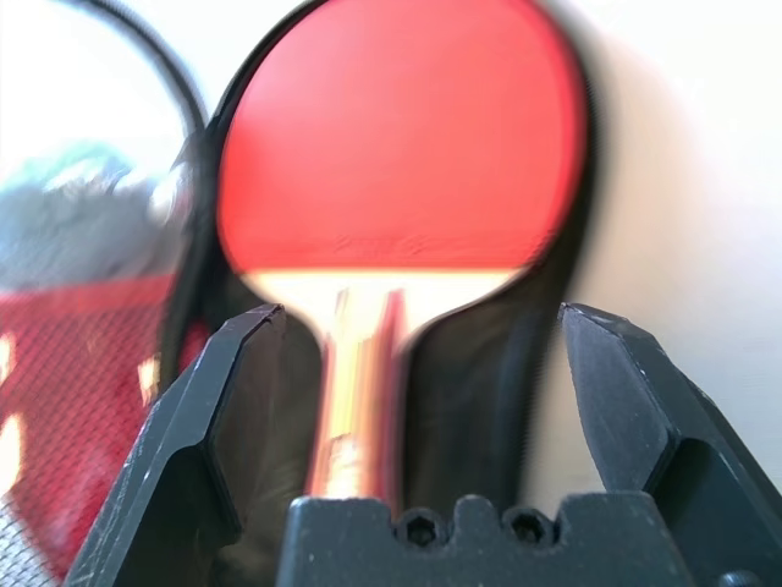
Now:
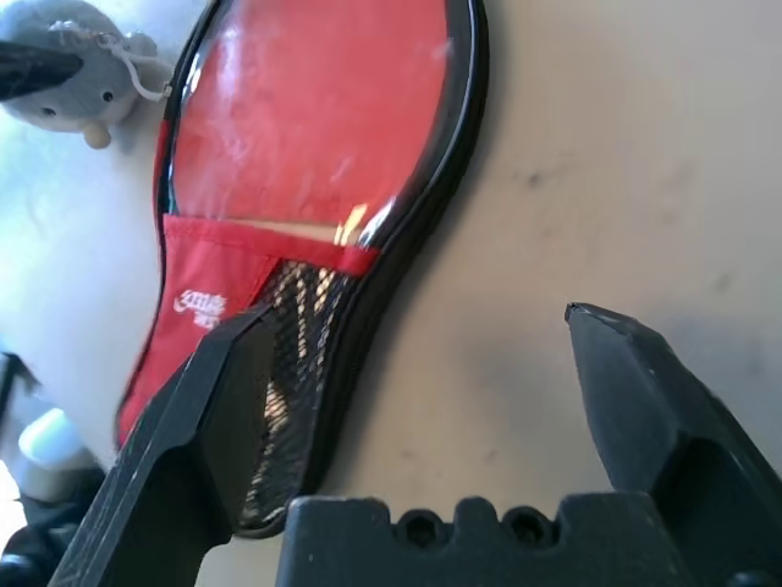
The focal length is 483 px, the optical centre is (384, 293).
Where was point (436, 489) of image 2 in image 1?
out of view
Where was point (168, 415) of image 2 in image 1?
on the gripper
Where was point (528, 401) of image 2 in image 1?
out of view
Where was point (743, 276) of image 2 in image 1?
out of view
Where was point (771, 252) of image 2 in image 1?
out of view
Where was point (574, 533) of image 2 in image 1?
on the gripper
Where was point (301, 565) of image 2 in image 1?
on the gripper
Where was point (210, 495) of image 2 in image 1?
on the gripper
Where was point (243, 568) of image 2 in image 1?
out of view
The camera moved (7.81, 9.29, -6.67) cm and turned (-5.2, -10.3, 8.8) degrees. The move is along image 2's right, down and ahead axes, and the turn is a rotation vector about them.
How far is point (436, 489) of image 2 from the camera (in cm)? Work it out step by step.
In image 1: out of view, so can't triangulate
Depth by eye ≈ 17.0 cm
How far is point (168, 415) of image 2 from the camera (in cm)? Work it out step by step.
In image 1: it moves with the camera, so can't triangulate
Depth by eye ≈ 7.8 cm
